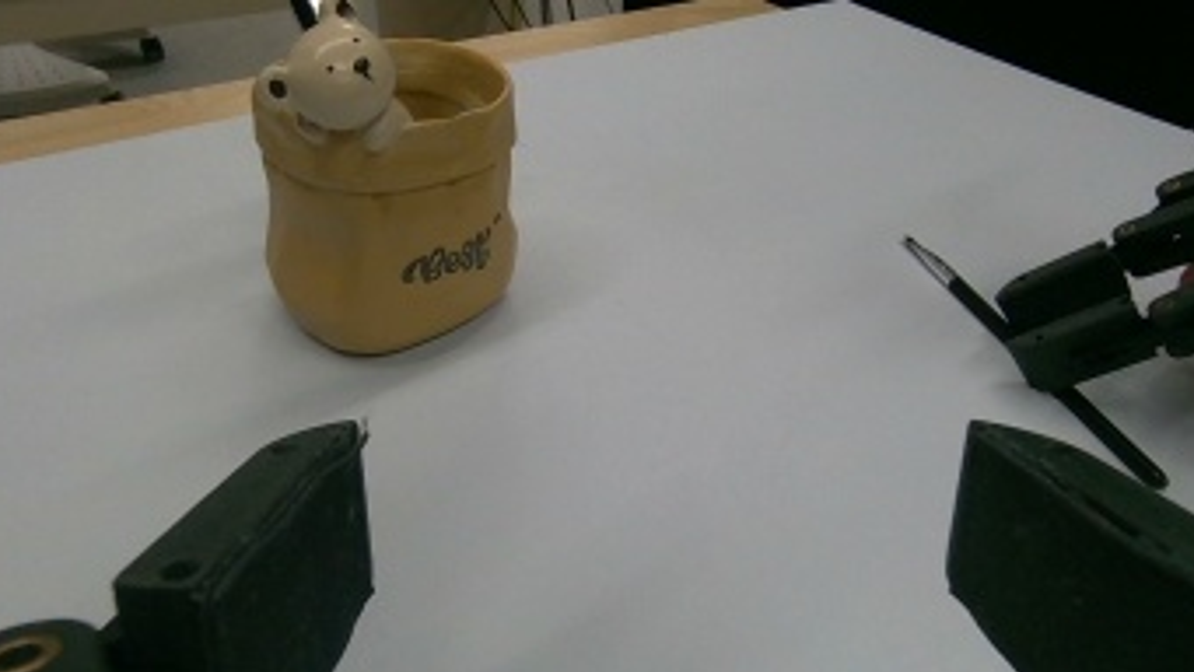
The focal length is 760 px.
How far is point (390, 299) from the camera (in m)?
0.238
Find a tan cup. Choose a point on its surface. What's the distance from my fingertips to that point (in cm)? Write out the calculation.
Where the fingertips would meet: pixel (646, 469), depth: about 11.4 cm
Tan cup: pixel (393, 236), depth: about 22.7 cm
Forward = object depth - fingertip depth = 22.7 - 11.4 = 11.3 cm
Right of the fingertips: about -6.6 cm
Down from the fingertips: about -6.2 cm
Total distance = sqrt(forward^2 + right^2 + down^2) = sqrt(11.3^2 + (-6.6)^2 + (-6.2)^2) = 14.5 cm
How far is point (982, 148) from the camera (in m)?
0.426
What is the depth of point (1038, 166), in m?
0.414
